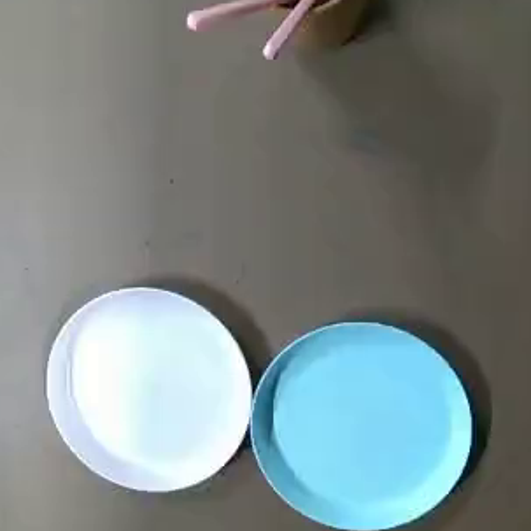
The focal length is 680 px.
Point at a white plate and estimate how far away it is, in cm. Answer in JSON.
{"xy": [148, 386], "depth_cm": 60.1}
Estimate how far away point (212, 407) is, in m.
0.594
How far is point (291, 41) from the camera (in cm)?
52.7
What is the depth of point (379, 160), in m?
0.539
